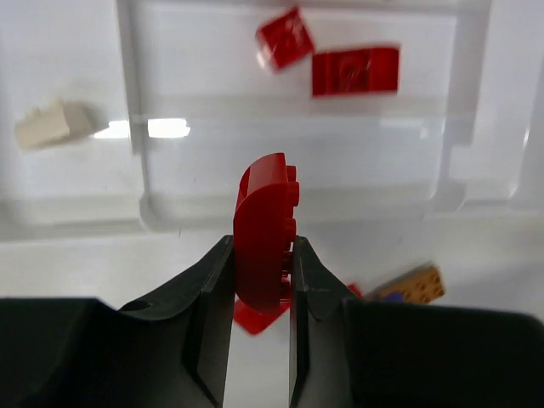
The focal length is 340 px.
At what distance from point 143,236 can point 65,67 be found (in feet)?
0.445

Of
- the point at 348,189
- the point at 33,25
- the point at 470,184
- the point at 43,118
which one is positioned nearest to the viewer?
the point at 43,118

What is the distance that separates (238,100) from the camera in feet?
0.852

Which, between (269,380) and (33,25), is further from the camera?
(269,380)

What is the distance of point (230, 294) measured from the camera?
128 millimetres

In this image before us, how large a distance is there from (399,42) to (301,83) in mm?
89

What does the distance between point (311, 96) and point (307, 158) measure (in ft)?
0.164

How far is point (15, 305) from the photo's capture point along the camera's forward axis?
0.034 m

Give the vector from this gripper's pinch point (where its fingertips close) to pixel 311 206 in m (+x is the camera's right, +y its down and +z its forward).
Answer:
(0.041, -0.018, 0.144)

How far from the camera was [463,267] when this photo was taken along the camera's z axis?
345 mm

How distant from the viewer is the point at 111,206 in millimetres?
262

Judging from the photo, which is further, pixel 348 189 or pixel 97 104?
pixel 348 189

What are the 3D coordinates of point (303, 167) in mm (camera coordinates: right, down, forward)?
(27, -34, 283)

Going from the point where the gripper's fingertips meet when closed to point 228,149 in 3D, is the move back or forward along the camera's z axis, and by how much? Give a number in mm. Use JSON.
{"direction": "forward", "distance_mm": 118}

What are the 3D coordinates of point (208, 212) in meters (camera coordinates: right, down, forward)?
(-0.052, 0.004, 0.277)

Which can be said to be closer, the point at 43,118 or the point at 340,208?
the point at 43,118

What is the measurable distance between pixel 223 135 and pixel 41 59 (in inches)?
5.30

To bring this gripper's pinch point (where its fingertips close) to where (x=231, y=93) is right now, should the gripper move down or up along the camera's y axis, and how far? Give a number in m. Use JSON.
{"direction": "up", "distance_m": 0.104}

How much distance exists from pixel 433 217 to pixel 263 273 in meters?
0.246

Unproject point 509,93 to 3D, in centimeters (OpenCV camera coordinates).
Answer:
(21.9, -10.4, 30.4)

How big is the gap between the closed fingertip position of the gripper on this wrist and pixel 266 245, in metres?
0.020

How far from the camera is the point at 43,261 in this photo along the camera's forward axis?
0.866 feet

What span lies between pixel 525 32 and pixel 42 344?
39.5cm

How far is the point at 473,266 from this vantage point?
34.8cm

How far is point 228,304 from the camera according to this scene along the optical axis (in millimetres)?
121

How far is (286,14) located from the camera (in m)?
0.228

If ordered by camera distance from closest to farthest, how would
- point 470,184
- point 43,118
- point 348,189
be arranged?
1. point 43,118
2. point 348,189
3. point 470,184
